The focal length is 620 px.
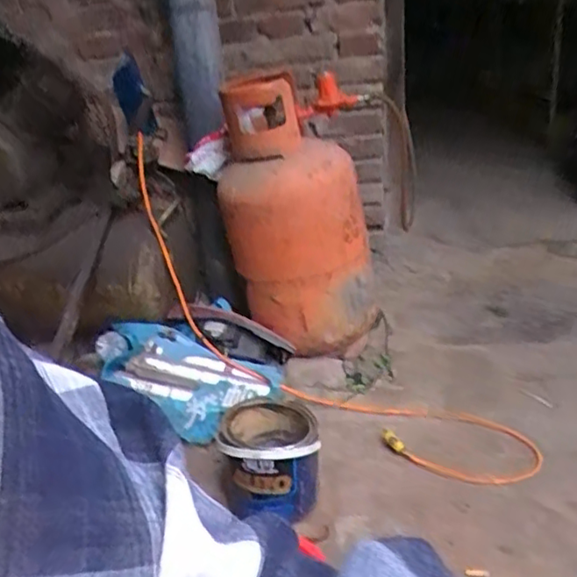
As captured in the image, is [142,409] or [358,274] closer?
[142,409]

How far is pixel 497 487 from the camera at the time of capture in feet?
3.476

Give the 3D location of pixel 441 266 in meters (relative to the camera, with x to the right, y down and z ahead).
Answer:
(0.428, -0.062, 1.720)

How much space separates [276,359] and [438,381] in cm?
35.3

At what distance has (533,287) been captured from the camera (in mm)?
1689

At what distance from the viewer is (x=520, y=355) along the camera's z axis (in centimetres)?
138.9

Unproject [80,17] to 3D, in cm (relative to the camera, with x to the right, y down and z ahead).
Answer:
(-49.6, -64.4, 146.6)

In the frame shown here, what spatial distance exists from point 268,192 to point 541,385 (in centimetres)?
69.1

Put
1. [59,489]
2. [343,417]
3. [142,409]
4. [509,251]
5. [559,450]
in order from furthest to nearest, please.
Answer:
[509,251]
[343,417]
[559,450]
[142,409]
[59,489]

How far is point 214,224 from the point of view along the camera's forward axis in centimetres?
147.0

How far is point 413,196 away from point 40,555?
159.8cm

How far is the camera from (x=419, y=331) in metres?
1.555

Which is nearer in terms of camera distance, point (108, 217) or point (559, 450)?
point (559, 450)

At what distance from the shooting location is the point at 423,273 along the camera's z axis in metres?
1.700

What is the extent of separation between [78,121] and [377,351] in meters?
0.849

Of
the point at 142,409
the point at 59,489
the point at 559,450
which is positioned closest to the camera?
the point at 59,489

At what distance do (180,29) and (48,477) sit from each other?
4.160ft

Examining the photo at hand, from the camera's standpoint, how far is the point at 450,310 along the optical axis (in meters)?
1.579

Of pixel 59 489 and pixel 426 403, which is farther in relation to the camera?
pixel 426 403

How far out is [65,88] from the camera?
128.6 cm

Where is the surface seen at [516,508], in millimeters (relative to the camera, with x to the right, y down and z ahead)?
(374, 361, 1011)

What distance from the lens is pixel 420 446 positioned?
1183 mm

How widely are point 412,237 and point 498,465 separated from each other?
0.767m
